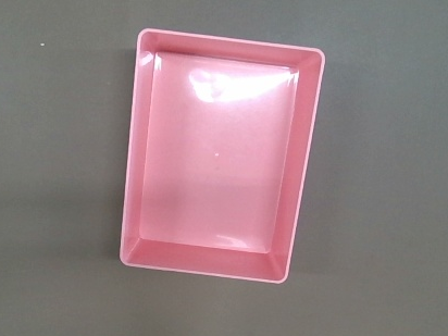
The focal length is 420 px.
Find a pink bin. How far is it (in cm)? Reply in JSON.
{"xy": [224, 106], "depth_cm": 64.5}
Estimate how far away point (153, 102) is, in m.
0.648
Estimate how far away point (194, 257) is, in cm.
65.4
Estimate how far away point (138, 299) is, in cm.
72.0
